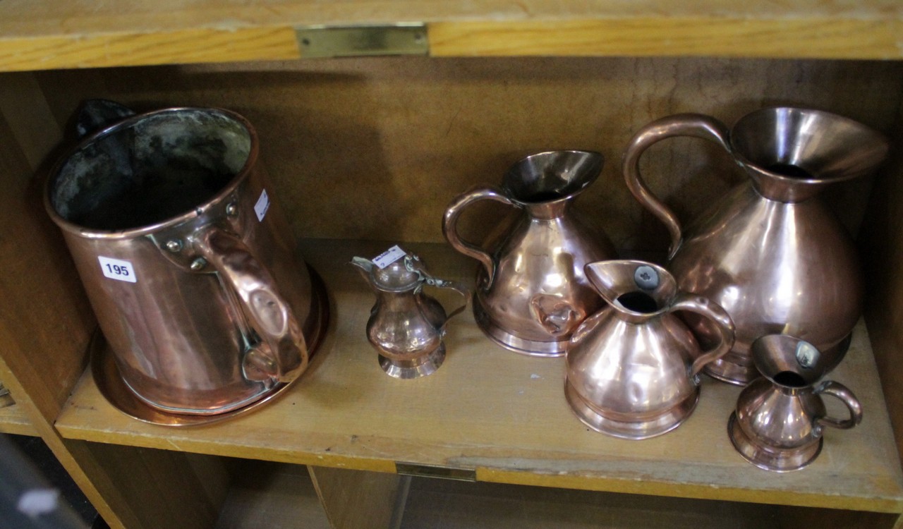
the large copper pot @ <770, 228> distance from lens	38.7 in
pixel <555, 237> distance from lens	41.4 in
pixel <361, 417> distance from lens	42.0 in
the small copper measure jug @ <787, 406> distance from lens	37.9 in
